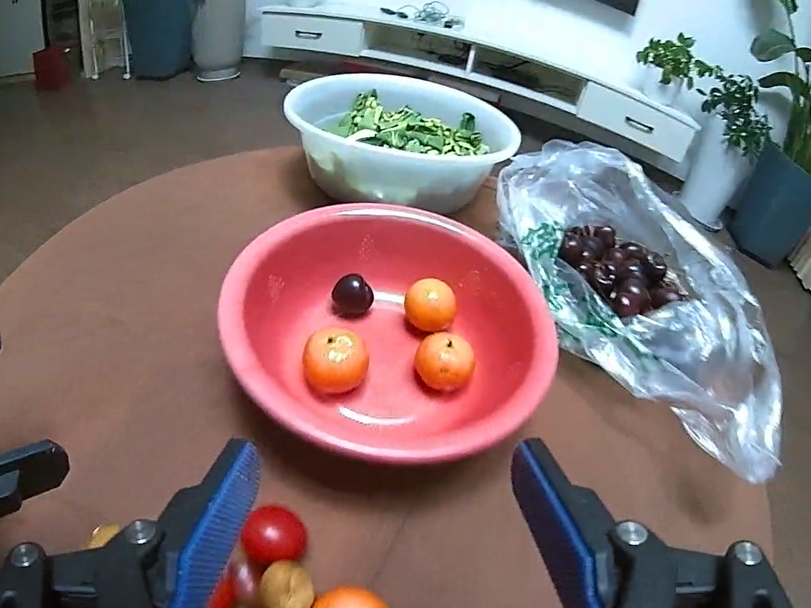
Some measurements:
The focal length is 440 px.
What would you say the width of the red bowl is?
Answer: 7.4 inches.
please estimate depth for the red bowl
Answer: 7.6 inches.
